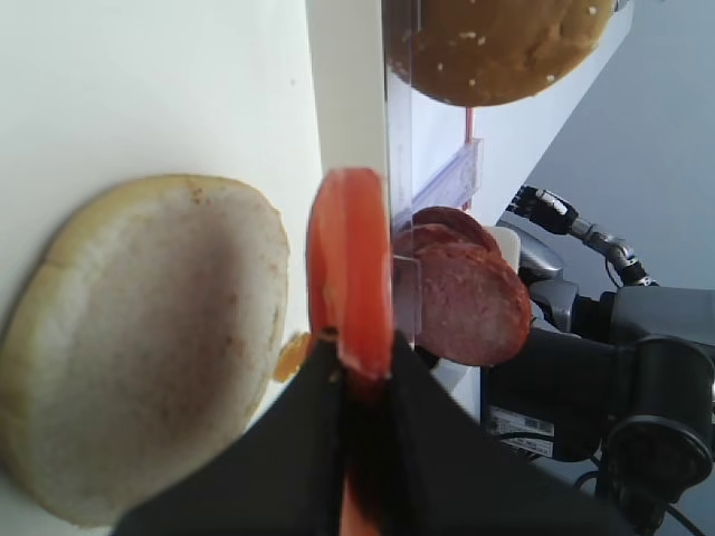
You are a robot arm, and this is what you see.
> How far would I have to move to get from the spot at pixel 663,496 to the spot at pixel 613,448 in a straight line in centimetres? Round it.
The vector from the spot at pixel 663,496 to the spot at pixel 613,448 has a length of 5 cm.
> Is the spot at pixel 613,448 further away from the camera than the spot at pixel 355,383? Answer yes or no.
yes
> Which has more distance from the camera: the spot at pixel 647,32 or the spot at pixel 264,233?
Of the spot at pixel 264,233 and the spot at pixel 647,32, the one farther from the camera is the spot at pixel 647,32.
